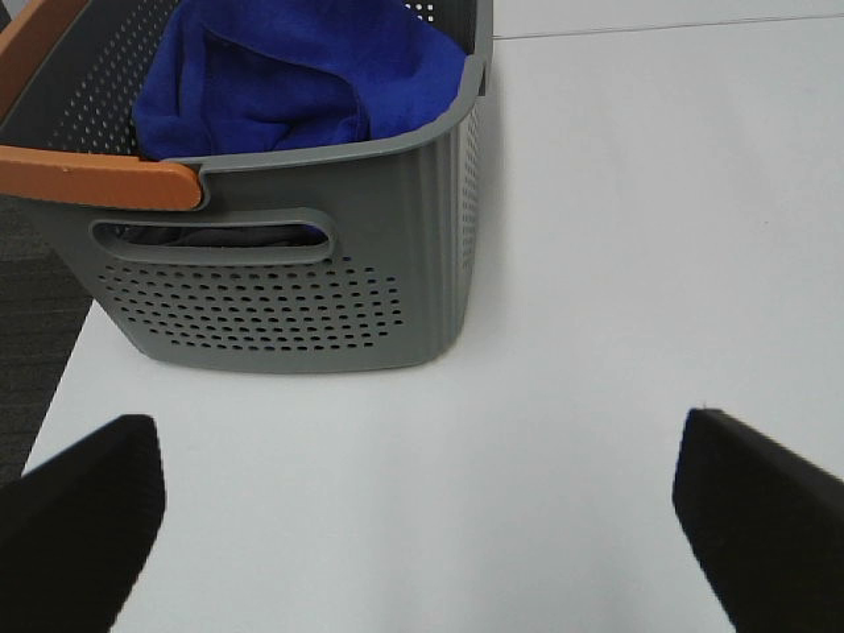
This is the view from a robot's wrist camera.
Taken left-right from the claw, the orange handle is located 13.5 centimetres left.
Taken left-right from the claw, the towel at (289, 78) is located 8.6 centimetres left.
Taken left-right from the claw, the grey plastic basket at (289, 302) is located 6.8 centimetres left.
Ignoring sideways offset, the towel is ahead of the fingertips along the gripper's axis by 38.0 centimetres.
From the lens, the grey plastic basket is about 35.9 centimetres away.
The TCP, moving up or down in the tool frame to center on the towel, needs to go 4.7 centimetres up.
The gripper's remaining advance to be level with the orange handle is 18.1 centimetres.
